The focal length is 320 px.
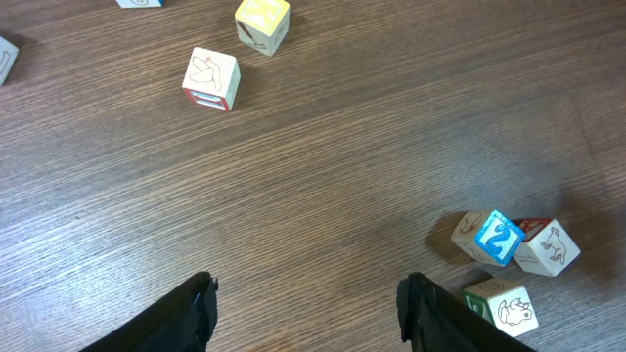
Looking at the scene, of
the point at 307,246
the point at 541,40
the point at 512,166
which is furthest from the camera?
the point at 541,40

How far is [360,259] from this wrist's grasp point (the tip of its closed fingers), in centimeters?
14.8

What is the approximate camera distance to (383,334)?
23.0 cm

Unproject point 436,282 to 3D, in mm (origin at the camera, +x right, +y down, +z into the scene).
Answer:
(94, 80, 240)

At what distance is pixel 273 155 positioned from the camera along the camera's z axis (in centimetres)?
24.0

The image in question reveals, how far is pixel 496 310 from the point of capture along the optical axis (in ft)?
0.691

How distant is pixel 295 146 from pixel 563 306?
24.6 centimetres

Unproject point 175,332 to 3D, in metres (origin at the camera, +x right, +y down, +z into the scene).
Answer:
(-0.031, 0.035, 0.070)

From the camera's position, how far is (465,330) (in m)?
0.061

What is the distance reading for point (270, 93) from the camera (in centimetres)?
24.7

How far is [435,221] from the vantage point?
247mm

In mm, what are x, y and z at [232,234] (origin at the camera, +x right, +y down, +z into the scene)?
(-58, 41, 229)

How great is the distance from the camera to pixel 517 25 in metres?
0.280

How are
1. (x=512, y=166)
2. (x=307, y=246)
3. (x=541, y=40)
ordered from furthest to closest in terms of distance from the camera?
(x=541, y=40) > (x=512, y=166) > (x=307, y=246)

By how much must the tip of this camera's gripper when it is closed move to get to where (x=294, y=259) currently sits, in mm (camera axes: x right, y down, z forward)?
(-13, 27, 136)

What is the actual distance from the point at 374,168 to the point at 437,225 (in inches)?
2.61

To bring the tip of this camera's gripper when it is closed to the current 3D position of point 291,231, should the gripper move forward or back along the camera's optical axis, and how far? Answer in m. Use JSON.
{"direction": "forward", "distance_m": 0.138}

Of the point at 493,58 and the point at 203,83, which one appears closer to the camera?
the point at 203,83

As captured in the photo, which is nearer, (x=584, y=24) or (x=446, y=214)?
(x=446, y=214)

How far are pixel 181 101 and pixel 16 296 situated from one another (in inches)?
6.71

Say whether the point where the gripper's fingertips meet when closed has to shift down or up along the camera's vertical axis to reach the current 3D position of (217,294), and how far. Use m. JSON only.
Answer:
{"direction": "down", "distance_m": 0.049}

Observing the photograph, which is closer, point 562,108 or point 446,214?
point 446,214

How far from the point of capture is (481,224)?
0.721 feet

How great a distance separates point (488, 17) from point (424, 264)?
22.3 cm

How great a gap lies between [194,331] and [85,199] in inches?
7.62

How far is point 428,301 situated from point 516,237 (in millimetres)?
183

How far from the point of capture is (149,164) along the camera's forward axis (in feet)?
0.752
